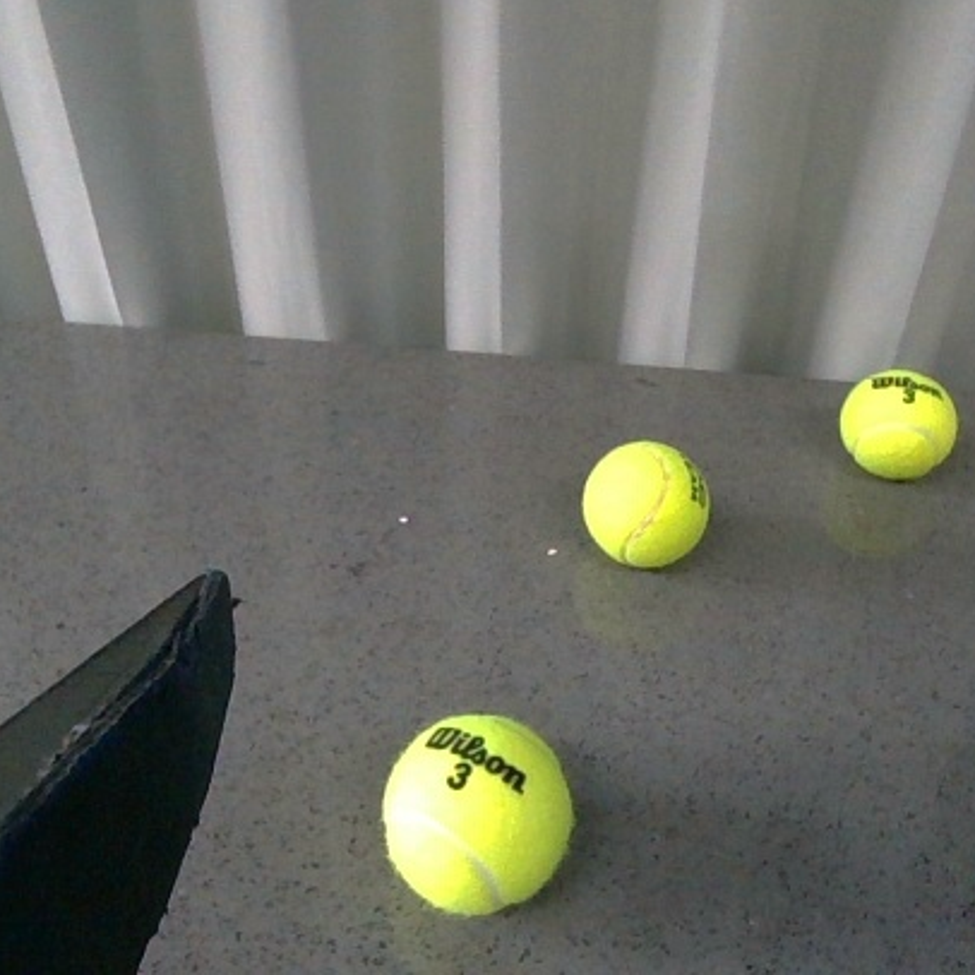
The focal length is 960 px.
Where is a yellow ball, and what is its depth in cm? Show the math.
Pixel: (896, 416)
Endpoints: (841, 423), (956, 423)
Span in pixels = 956 - 841 = 115 px
Actual span ~ 6.7 cm
Distance = focal length * actual span / span in pixels = 960 * 6.7 / 115 = 55.9 cm
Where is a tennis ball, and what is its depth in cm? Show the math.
Pixel: (474, 805)
Endpoints: (383, 815), (572, 815)
Span in pixels = 572 - 383 = 189 px
Actual span ~ 6.8 cm
Distance = focal length * actual span / span in pixels = 960 * 6.8 / 189 = 34.5 cm
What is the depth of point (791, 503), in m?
0.580
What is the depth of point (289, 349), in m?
0.716
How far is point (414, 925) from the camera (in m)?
0.342
